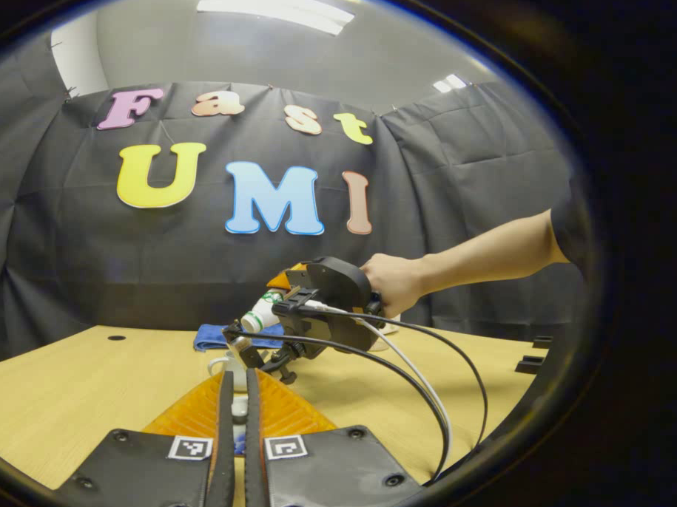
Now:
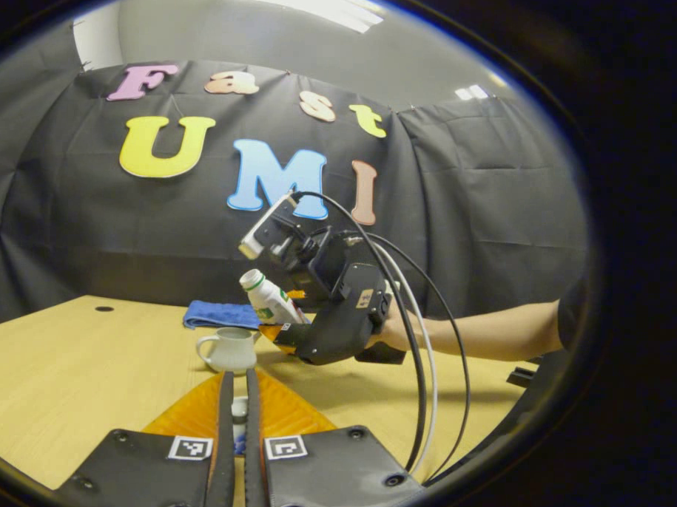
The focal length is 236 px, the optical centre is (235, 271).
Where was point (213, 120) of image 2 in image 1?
[203, 145]
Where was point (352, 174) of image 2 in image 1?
[344, 185]
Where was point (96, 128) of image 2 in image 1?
[90, 160]
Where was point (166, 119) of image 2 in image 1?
[157, 147]
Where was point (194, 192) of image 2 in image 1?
[193, 219]
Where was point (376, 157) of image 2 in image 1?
[365, 165]
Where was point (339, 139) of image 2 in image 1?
[327, 151]
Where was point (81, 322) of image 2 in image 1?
[94, 351]
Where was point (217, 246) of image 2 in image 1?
[219, 271]
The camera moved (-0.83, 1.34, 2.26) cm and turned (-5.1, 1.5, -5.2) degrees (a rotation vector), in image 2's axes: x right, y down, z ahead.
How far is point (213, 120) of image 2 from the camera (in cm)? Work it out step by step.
In image 1: (203, 145)
Lens distortion: too large to triangulate
Estimated depth ≈ 76.0 cm
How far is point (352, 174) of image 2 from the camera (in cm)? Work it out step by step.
In image 1: (344, 185)
Lens distortion: too large to triangulate
Estimated depth ≈ 80.8 cm
